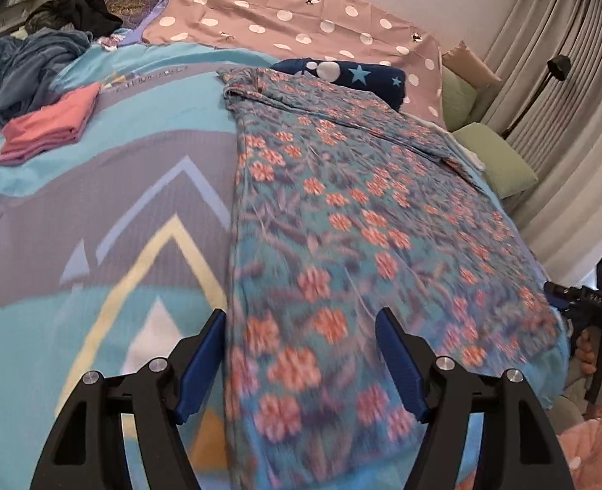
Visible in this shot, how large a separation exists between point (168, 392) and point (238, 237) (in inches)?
3.81

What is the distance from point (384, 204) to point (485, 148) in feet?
4.268

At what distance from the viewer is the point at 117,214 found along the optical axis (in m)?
0.141

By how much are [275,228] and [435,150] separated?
1.166 feet

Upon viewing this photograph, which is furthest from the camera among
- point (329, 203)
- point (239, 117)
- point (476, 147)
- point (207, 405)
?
point (476, 147)

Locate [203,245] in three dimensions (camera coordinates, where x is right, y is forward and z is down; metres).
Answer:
(-0.055, 0.138, 0.000)

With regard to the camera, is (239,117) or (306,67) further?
(306,67)

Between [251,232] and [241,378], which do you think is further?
[251,232]

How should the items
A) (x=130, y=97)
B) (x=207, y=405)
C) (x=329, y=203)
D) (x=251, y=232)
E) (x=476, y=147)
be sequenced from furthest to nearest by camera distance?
(x=476, y=147) > (x=130, y=97) > (x=329, y=203) > (x=251, y=232) > (x=207, y=405)

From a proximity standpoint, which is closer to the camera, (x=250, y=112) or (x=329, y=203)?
(x=329, y=203)

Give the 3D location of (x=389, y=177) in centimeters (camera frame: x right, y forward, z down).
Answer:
(9.3, 25.3, -7.1)

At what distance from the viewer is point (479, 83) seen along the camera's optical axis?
1.086m

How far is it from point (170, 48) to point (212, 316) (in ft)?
2.602

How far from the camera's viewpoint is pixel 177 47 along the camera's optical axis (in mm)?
514

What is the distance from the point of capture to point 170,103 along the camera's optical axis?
0.864 feet

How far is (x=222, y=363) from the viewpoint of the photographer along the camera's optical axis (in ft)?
0.335

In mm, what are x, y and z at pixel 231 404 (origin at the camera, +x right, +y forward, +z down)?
(-29, 90, 66)

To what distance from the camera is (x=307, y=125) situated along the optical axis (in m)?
0.268

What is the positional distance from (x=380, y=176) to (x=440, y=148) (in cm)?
28.8

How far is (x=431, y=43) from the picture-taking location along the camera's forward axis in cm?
97.6

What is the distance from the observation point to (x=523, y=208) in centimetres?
101.7

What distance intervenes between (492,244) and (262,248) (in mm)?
285

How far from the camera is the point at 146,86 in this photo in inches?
13.97
